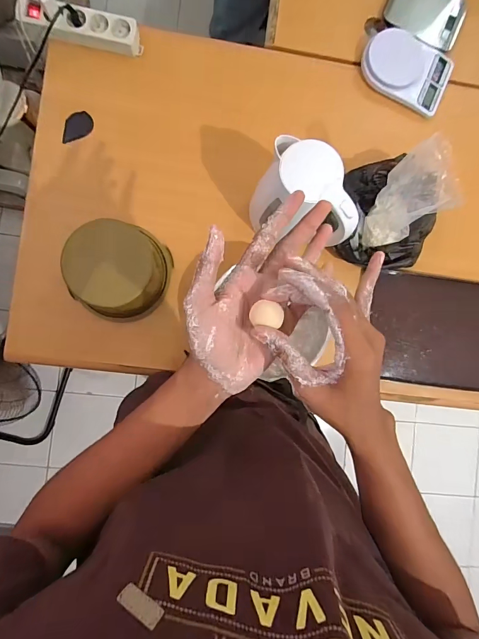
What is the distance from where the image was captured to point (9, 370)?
1238mm

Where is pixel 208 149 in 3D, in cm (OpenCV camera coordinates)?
(-6.7, -36.4, 77.0)

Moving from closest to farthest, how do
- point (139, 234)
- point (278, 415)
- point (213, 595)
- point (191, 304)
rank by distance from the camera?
point (213, 595) < point (191, 304) < point (278, 415) < point (139, 234)

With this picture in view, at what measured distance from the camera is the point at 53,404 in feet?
4.609

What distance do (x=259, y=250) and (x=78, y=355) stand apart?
0.542 m

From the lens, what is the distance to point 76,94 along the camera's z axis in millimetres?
731

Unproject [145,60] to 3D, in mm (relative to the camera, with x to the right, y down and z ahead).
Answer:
(-197, -543, 752)

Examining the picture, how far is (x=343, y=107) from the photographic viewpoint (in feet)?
2.550

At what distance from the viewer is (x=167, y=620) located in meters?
0.187

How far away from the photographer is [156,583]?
207 mm

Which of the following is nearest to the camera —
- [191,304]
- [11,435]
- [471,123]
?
[191,304]

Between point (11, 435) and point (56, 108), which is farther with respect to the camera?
point (11, 435)

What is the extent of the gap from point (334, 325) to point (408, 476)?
188mm

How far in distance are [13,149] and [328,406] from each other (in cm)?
145.5

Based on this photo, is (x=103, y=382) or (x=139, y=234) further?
(x=103, y=382)

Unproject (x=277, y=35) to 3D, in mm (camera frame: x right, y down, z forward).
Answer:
(83, -617, 781)

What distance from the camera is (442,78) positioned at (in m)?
0.796

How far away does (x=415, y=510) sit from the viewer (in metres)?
0.335

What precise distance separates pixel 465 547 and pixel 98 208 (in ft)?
6.835

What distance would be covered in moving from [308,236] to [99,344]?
1.804 ft

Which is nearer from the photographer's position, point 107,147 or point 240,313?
point 240,313

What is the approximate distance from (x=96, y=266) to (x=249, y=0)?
107.7cm

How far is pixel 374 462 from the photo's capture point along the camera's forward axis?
1.051 ft
